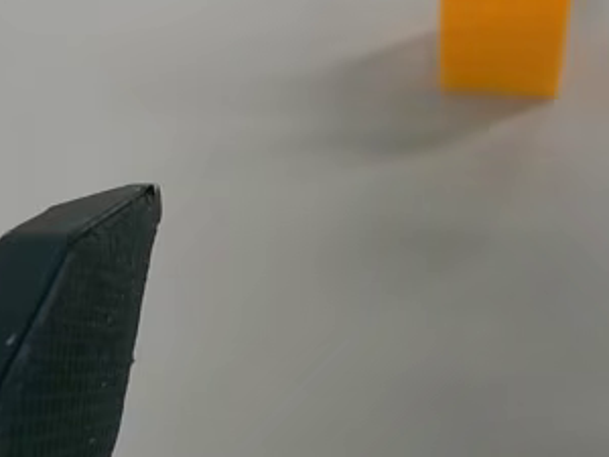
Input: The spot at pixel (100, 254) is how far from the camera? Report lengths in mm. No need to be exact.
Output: 82 mm
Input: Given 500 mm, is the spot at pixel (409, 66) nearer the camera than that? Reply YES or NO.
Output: YES
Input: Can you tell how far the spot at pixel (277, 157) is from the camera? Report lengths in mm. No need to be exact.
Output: 193 mm
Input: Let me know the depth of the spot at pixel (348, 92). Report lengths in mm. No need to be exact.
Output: 207 mm
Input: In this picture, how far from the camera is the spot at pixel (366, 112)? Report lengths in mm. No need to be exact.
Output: 201 mm
